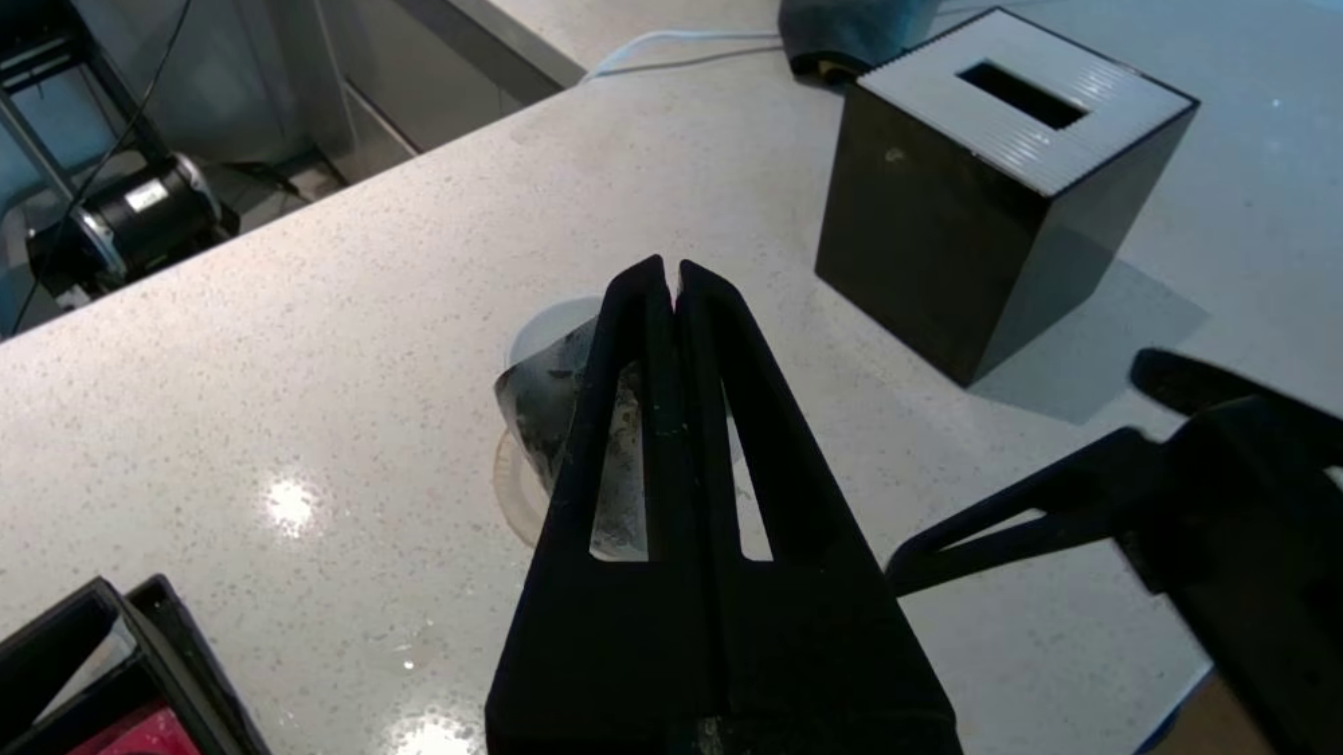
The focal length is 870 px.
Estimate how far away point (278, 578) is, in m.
0.466
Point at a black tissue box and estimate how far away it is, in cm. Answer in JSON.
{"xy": [998, 184], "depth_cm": 43.3}
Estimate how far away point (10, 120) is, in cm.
116.2
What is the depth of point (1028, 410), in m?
0.518
